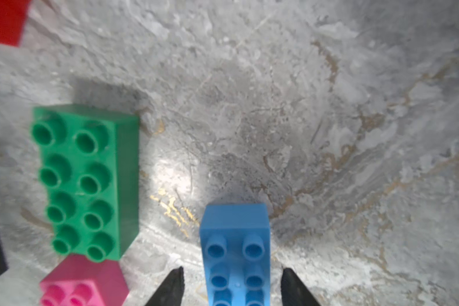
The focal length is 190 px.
Hey, quick one: is the light blue long brick at (x=236, y=288) or the green long brick at (x=83, y=180) farther from the gripper's fingertips?
green long brick

Horizontally in the photo, is the path from the light blue long brick at (x=236, y=288) to the pink square brick at (x=83, y=291) to the right or to the left?
left

Which direction in the image, down or up, should the green long brick at (x=83, y=180) be moved toward the pink square brick at (x=83, y=291)?
down

